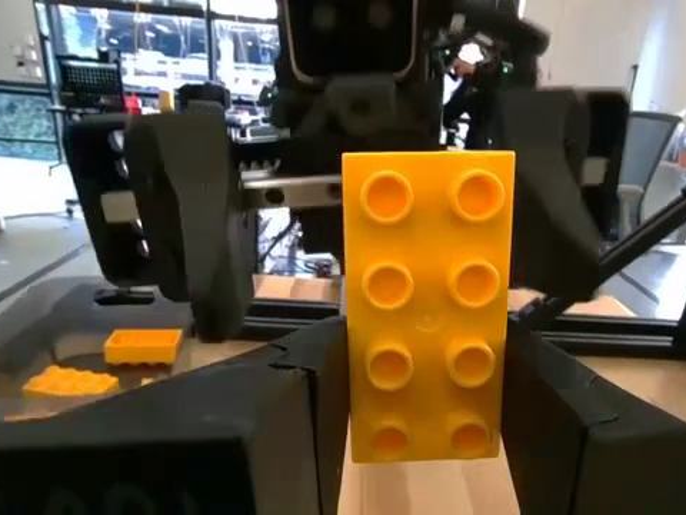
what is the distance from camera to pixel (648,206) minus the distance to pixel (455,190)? Something like 346.2 centimetres.
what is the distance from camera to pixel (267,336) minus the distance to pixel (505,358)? Something like 43.6 centimetres.
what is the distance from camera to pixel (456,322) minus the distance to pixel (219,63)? Something like -376.5 centimetres.
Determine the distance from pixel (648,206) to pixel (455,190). Estimated: 425.4 centimetres.
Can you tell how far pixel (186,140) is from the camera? I'd say 13.9 centimetres.
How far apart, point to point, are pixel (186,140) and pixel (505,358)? About 10.7 centimetres apart.
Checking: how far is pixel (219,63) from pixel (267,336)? Roughly 384.3 centimetres in a straight line.
